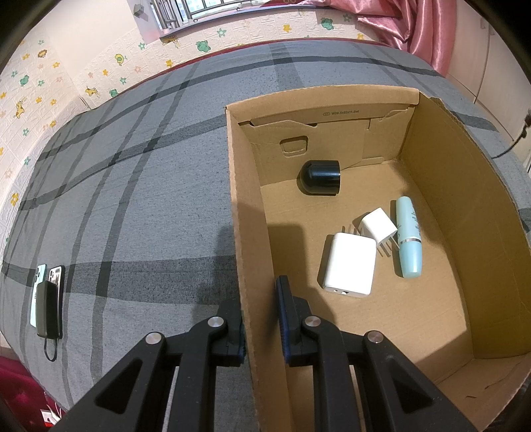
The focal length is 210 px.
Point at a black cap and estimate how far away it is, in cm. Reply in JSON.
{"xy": [320, 175], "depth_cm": 19.9}
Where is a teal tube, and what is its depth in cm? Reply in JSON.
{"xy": [409, 236], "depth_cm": 16.0}
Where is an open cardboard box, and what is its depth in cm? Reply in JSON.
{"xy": [240, 212], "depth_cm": 10.7}
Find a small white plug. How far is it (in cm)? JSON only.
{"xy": [378, 228], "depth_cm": 16.8}
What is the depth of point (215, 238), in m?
0.227
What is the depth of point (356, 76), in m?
0.362
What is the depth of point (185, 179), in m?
0.283
